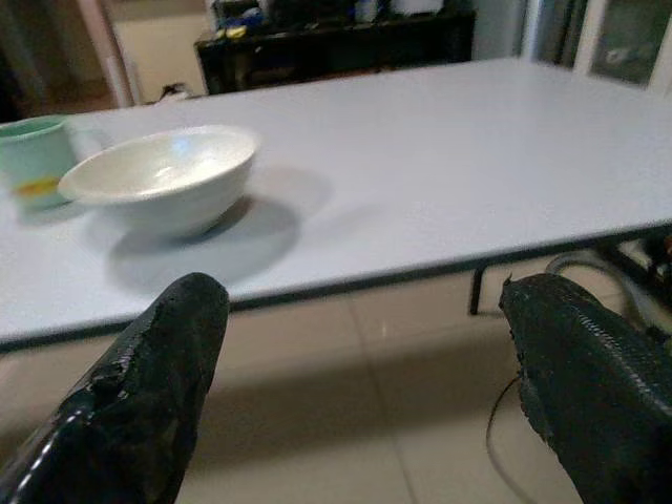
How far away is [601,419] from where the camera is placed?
0.07m

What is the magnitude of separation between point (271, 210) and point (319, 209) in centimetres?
4.6

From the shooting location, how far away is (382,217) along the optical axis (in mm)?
384

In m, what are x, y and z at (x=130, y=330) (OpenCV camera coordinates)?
(-0.035, 0.014, 0.073)

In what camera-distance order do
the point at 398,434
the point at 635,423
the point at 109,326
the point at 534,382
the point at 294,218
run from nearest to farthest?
the point at 635,423, the point at 534,382, the point at 109,326, the point at 294,218, the point at 398,434

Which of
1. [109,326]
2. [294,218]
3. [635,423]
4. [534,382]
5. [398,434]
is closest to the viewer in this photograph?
[635,423]

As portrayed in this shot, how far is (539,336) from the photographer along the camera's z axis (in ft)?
0.27

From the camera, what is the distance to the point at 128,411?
60 mm

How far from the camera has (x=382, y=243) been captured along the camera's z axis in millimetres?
350

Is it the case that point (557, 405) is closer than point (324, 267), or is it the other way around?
point (557, 405)

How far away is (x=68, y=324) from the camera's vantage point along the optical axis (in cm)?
30.2

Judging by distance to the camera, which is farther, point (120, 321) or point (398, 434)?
point (398, 434)

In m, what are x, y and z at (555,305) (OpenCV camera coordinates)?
(0.042, 0.011, 0.080)

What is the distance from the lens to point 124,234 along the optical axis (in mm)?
389

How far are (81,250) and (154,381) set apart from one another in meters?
0.37

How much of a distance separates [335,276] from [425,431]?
28.39 inches

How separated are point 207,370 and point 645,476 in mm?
73

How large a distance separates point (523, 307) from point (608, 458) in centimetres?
3.2

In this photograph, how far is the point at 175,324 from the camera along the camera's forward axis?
3.05 inches

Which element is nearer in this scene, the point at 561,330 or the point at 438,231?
the point at 561,330

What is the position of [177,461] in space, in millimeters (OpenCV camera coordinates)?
(-26, 35, 69)

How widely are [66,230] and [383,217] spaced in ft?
0.97

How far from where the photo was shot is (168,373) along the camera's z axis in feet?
0.23
